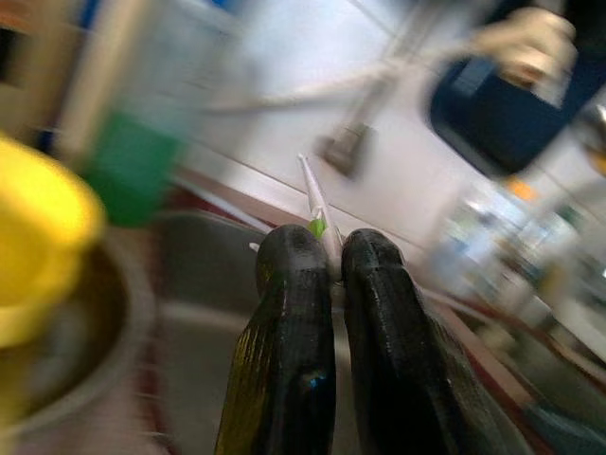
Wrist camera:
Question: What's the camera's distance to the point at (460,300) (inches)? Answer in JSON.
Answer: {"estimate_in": 28.1}

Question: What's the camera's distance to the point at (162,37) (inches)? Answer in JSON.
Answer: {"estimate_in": 9.6}

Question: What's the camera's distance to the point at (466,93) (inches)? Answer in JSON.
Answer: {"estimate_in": 21.1}

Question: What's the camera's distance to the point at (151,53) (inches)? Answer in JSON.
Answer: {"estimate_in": 9.7}

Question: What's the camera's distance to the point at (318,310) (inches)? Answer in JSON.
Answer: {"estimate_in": 2.7}

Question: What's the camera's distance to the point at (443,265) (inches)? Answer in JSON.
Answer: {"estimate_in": 23.7}

